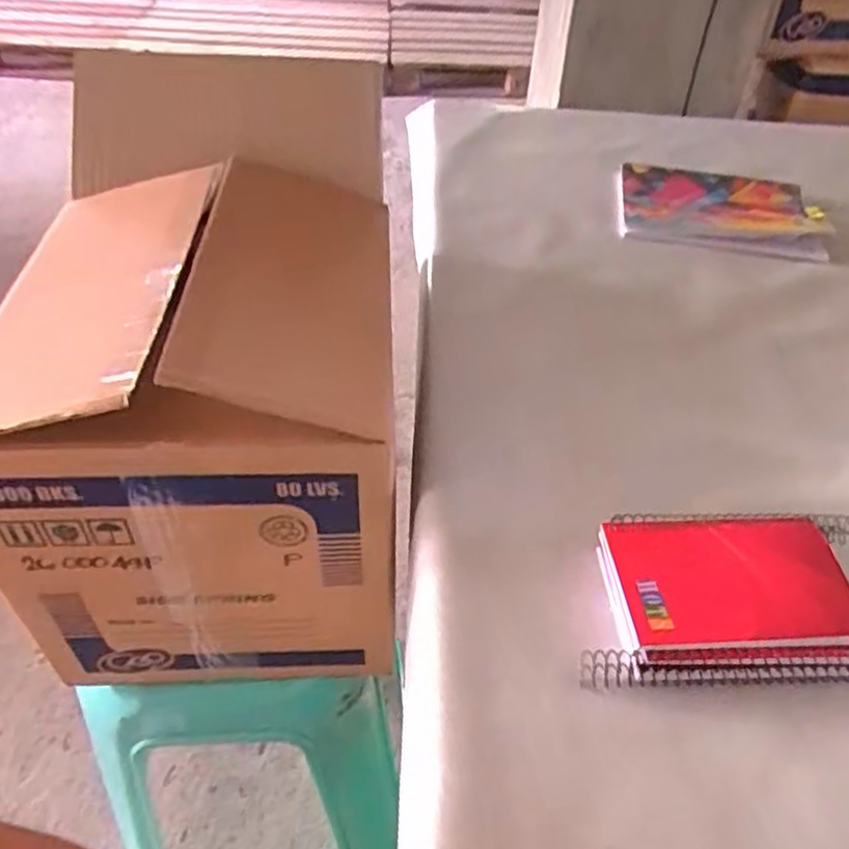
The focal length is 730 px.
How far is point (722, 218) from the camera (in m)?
0.747
